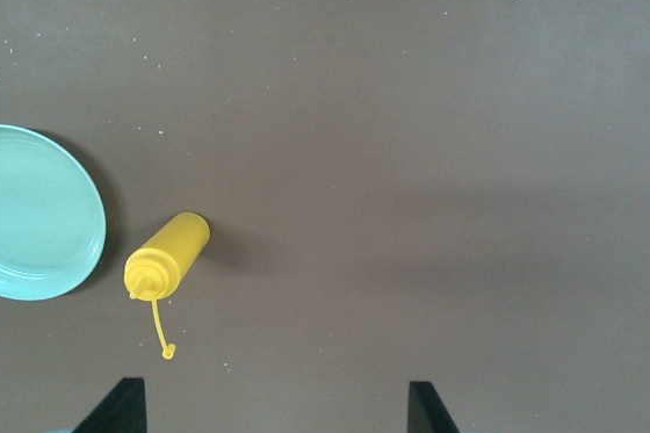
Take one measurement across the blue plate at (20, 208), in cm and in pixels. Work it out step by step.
True size ~ 19.6 cm
Opposite edges: (20, 128), (20, 298)
Size in pixels = 298 - 128 = 170 px
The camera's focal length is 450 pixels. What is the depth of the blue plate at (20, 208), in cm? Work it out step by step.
Depth = focal length * true size / size in pixels = 450 * 19.6 / 170 = 51.9 cm
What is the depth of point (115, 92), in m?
0.473
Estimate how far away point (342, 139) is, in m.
0.489
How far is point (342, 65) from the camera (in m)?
0.468
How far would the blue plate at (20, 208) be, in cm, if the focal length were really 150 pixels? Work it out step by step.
Depth = focal length * true size / size in pixels = 150 * 19.6 / 170 = 17.3 cm
